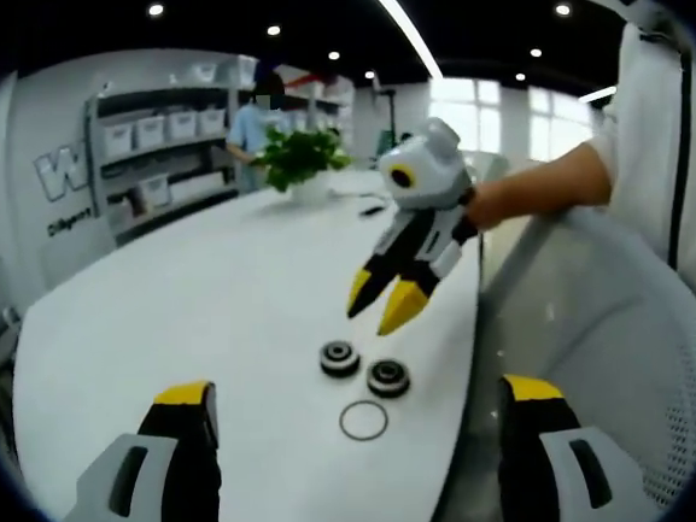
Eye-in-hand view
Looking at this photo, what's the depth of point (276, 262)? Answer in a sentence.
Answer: Along the camera's viewing axis, point (276, 262) is 51.3 cm out.
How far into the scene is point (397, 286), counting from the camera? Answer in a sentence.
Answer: Looking through the camera, point (397, 286) is about 20.9 cm away.
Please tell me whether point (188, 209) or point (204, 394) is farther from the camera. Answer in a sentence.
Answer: Seen from the camera, of point (188, 209) and point (204, 394) the further one is point (188, 209).
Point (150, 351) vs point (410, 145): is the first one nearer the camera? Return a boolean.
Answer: false
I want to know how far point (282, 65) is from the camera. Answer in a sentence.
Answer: The depth of point (282, 65) is 294.9 cm.
